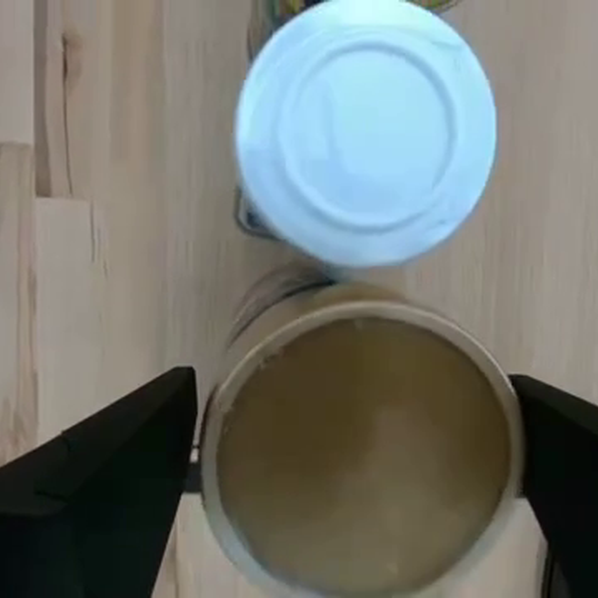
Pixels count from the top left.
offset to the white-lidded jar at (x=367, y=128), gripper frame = right 0 mm / up 51 mm / back 0 mm
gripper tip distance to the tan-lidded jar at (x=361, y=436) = 16 mm
